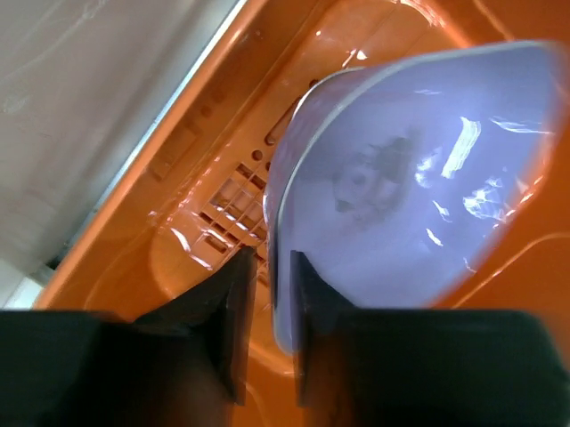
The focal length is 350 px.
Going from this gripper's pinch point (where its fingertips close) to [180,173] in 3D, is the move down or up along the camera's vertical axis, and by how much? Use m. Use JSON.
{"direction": "up", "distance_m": 0.048}

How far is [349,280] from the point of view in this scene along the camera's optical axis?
257mm

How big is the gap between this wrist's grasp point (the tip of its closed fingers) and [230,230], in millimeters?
188

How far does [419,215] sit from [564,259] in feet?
0.353

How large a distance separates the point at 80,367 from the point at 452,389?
1.50 inches

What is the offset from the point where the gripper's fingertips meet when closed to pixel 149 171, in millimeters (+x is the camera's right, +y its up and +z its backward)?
(-63, 40, -28)

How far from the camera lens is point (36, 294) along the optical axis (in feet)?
1.245

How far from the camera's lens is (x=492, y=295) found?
0.284m

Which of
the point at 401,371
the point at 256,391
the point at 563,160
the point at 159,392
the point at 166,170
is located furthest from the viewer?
the point at 256,391

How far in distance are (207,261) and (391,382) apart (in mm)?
323

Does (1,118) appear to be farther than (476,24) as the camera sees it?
No

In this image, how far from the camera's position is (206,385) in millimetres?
82

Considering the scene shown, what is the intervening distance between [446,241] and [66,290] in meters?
0.258

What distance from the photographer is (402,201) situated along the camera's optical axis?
268 mm

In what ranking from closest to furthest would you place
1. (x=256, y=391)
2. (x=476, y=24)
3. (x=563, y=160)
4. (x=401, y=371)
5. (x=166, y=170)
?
(x=401, y=371) → (x=166, y=170) → (x=476, y=24) → (x=563, y=160) → (x=256, y=391)

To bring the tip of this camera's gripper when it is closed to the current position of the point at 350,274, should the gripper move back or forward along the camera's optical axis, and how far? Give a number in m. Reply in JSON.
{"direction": "forward", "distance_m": 0.110}

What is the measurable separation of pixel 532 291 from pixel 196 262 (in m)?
0.285

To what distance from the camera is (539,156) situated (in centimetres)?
29.4

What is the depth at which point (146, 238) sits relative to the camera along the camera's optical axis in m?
0.312

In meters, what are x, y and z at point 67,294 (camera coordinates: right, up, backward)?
(-0.129, -0.046, -0.205)

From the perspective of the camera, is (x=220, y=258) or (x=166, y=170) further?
(x=220, y=258)

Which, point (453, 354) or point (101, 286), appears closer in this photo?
point (453, 354)

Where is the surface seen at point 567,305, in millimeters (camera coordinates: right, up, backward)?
(189, -60, -232)

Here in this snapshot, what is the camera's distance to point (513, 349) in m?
0.032

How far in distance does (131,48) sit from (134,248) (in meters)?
0.157

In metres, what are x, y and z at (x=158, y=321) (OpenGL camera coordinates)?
(-0.027, -0.022, -0.074)

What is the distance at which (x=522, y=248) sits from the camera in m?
0.288
